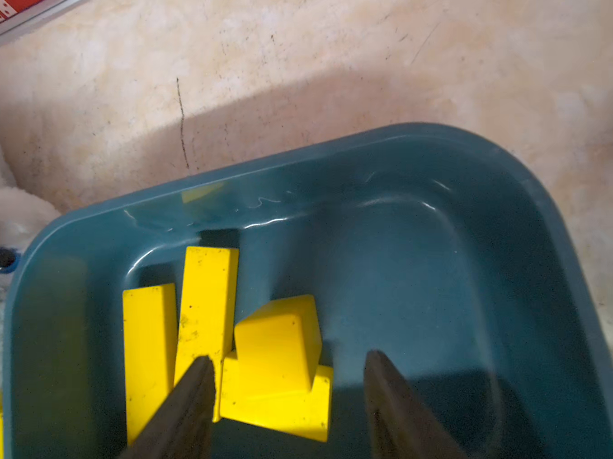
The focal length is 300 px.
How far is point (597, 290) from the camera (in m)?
0.149
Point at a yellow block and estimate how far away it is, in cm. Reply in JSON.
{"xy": [148, 304], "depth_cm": 18.8}
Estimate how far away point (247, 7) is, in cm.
22.0
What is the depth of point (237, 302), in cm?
18.7
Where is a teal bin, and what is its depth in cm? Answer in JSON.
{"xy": [402, 221], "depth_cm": 17.0}
